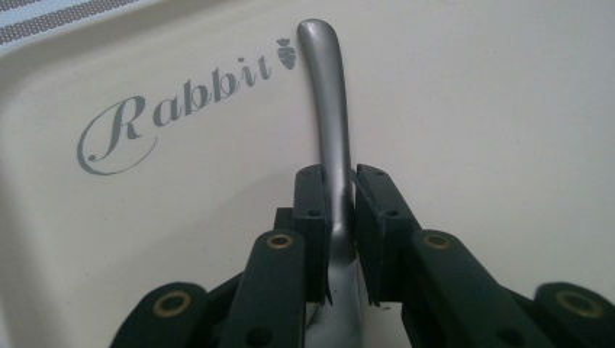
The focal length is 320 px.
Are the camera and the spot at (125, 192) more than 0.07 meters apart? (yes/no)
Yes

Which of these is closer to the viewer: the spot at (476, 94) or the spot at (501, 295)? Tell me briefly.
The spot at (501, 295), it seems.

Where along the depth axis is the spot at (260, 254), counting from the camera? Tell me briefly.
Looks like 0.065 meters.

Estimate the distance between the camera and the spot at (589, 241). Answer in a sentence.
I'd estimate 0.115 meters.

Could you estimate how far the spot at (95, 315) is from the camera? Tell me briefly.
0.094 meters, roughly.

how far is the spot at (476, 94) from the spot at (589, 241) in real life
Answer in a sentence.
It's about 0.073 meters.

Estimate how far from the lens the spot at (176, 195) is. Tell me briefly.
Estimated at 0.113 meters.

